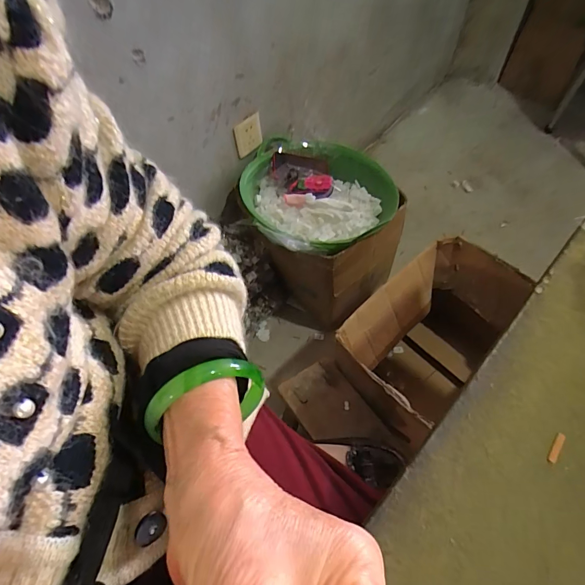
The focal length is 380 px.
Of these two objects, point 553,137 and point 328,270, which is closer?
point 328,270

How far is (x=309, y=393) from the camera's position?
76.7 centimetres

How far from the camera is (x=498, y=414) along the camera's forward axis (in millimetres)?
266

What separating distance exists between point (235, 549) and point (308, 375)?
0.647 m

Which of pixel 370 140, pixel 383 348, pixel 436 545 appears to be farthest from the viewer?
pixel 370 140

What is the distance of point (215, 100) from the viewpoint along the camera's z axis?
0.782 meters

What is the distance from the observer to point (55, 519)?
7.38 inches

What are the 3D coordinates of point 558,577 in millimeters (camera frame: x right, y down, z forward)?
(150, 161, 215)

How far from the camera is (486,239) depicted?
132.7 centimetres

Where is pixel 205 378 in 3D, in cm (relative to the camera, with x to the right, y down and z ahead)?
(-5.0, 4.9, 21.8)

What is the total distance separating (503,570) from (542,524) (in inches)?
1.53

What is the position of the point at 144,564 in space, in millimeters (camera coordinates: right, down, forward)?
(-98, 180, 251)

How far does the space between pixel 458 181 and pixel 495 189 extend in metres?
0.146

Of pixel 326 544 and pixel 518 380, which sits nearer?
pixel 326 544

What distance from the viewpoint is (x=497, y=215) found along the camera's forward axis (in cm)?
133.7

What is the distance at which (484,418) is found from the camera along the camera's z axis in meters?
0.264

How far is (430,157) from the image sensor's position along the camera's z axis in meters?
1.432

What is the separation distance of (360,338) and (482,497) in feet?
1.808

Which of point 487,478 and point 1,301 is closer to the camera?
point 1,301

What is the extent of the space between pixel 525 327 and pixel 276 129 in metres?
0.926

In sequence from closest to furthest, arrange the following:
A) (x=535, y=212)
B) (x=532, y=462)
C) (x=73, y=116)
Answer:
(x=73, y=116)
(x=532, y=462)
(x=535, y=212)

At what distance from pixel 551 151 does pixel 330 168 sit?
3.343 ft

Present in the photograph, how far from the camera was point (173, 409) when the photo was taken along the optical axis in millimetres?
213
